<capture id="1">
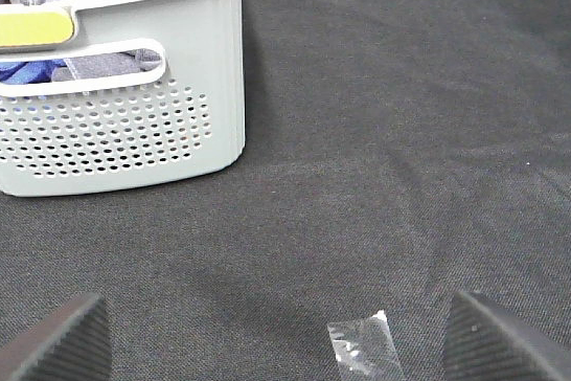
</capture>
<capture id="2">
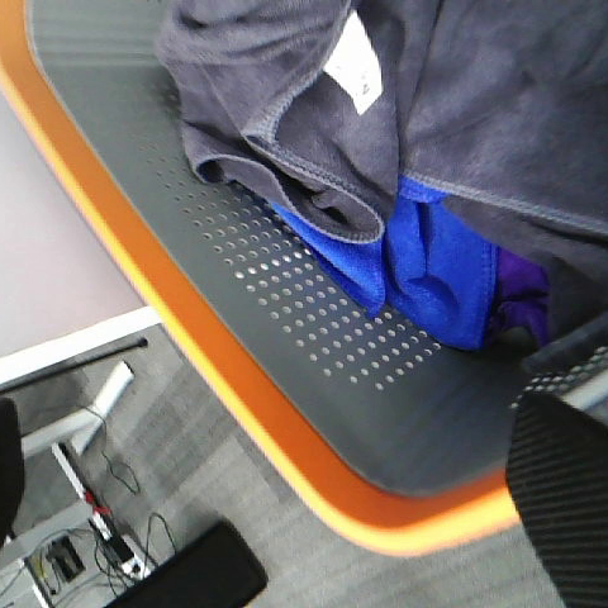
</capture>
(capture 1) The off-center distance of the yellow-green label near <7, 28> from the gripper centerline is 0.158 m left.
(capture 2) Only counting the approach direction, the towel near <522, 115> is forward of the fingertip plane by 0.200 m.
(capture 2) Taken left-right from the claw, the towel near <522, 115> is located 0.123 m right.
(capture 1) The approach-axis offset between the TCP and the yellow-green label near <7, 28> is 0.228 m.
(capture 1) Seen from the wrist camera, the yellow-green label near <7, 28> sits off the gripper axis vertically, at 0.054 m up.
